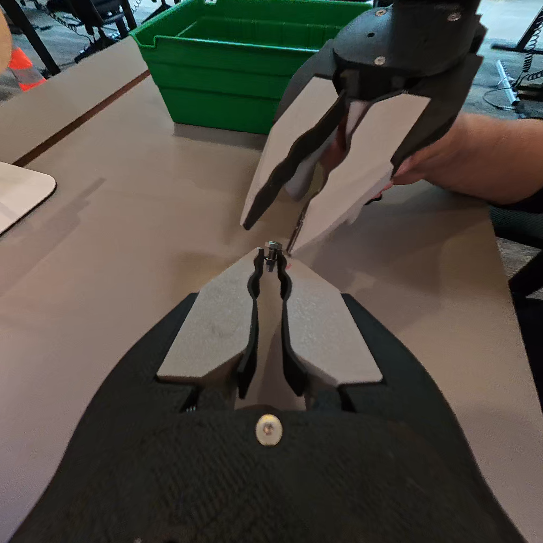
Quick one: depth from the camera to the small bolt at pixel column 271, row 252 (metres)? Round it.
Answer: 0.14
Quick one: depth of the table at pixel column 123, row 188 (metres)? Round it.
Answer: 0.28
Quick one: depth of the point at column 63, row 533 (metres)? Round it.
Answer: 0.04
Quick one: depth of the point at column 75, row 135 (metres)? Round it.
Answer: 0.34
